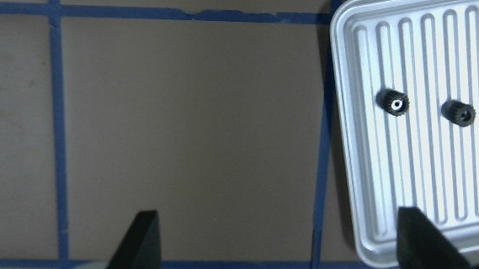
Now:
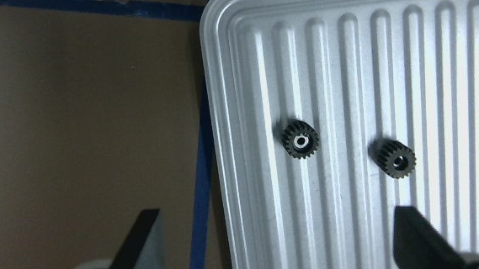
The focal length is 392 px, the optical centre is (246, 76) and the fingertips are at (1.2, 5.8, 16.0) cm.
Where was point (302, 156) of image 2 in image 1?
[398, 115]
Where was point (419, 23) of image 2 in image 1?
[476, 18]
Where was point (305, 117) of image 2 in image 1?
[398, 87]
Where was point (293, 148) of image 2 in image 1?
[391, 109]
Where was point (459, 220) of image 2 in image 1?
out of view
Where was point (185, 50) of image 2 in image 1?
[316, 44]
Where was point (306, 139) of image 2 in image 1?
[400, 103]
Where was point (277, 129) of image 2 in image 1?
[378, 96]
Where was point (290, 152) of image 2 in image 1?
[390, 112]
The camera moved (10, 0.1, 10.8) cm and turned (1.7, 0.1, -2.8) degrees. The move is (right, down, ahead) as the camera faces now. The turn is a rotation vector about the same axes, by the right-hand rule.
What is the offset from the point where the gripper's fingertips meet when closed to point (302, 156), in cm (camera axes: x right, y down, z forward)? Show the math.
In image 1: (398, 115)
Lens distortion: small
Corrected for the turn = (398, 115) rotated by (-1.7, -0.1, 2.8) degrees = (395, 134)
Shift in x = 395 - 302 = 93 px
Pixels from centre = 395 - 246 = 149 px
Depth = (focal length * move right - pixels from centre * move ahead) / shift = (392 * 10 - 149 * 10.8) / 93 = (3920 - 1609.2) / 93 = 2310.8 / 93 = 24.8 cm
Right of the camera = (x - centre x) * depth / focal length = (302 - 246) * 24.8 / 392 = 3.5 cm
Down from the camera = (y - centre y) * depth / focal length = (156 - 76) * 24.8 / 392 = 5.1 cm
Offset = (right, down, depth) - fingertips = (3.5, 5.1, 24.8) - (1.2, 5.8, 16.0) = (2.3, -0.7, 8.8) cm
Would closing now pinch that exact spot? no
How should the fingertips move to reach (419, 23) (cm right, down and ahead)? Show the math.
In image 1: (476, 18)
Lens distortion: small
Corrected for the turn = (476, 18) rotated by (-1.7, -0.1, 2.8) degrees = (477, 41)
Shift in x = 477 - 419 = 58 px
Pixels from centre = 477 - 246 = 231 px
Depth = (focal length * move right - pixels from centre * move ahead) / shift = (392 * 10 - 231 * 10.8) / 58 = (3920 - 2494.8) / 58 = 1425.2 / 58 = 24.6 cm
Right of the camera = (x - centre x) * depth / focal length = (419 - 246) * 24.6 / 392 = 10.9 cm
Down from the camera = (y - centre y) * depth / focal length = (23 - 76) * 24.6 / 392 = -3.3 cm
Offset = (right, down, depth) - fingertips = (10.9, -3.3, 24.6) - (1.2, 5.8, 16.0) = (9.7, -9.1, 8.6) cm
Would closing now pinch that exact spot? no
